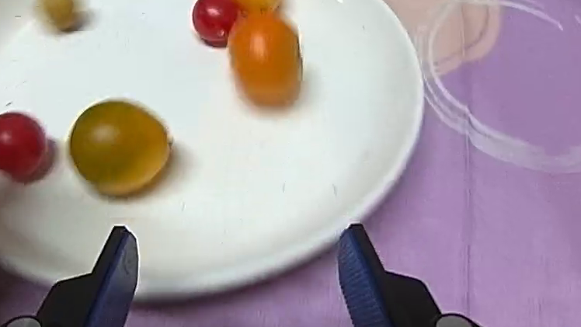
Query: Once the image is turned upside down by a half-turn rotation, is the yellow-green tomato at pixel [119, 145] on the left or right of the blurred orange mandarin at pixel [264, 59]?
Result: Right
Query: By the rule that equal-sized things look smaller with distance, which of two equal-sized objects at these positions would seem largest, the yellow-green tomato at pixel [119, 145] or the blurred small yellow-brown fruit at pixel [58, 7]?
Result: The yellow-green tomato
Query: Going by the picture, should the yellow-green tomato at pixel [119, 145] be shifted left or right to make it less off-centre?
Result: Right
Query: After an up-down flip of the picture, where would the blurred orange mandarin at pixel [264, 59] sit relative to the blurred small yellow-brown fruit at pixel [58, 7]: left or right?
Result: Right
